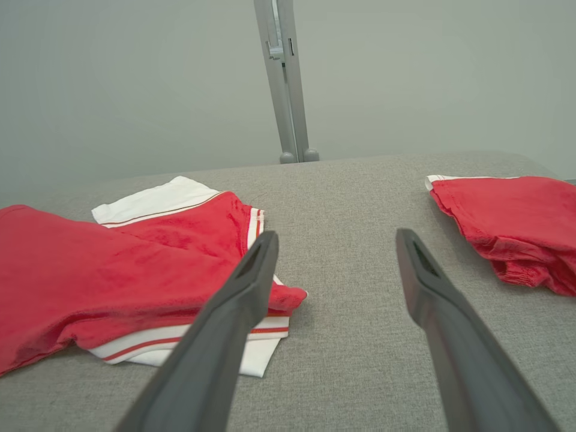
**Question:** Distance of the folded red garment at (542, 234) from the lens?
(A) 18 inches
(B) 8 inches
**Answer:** (B)

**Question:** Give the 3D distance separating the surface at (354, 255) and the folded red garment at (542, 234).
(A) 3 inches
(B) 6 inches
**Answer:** (B)

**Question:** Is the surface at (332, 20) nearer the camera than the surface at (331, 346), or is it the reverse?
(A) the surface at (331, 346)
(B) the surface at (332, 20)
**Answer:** (A)

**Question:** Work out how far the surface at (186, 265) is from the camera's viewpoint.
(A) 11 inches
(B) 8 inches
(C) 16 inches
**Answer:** (A)

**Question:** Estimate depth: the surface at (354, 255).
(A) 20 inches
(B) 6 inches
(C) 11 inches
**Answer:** (C)

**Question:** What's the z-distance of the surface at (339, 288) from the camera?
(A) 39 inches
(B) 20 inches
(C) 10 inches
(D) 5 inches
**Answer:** (C)

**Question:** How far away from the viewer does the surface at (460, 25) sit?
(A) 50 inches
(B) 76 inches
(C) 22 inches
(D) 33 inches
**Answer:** (C)

